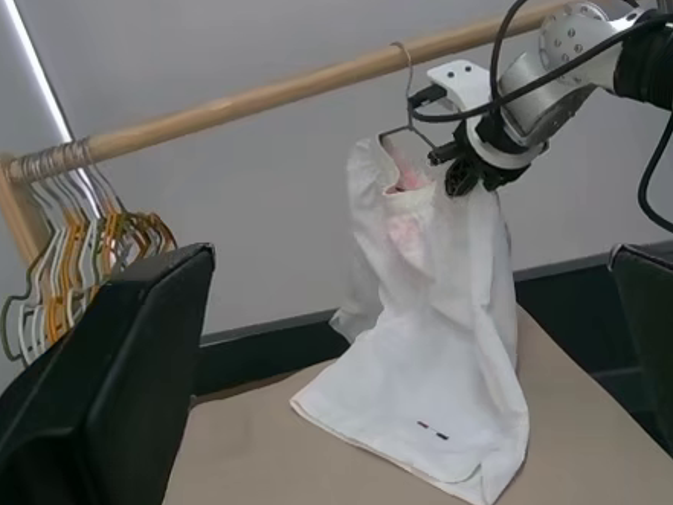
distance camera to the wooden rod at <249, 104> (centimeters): 65
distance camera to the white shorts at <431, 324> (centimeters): 65
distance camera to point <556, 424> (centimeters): 47
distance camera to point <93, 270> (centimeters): 61
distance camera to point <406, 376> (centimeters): 61
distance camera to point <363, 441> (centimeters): 53
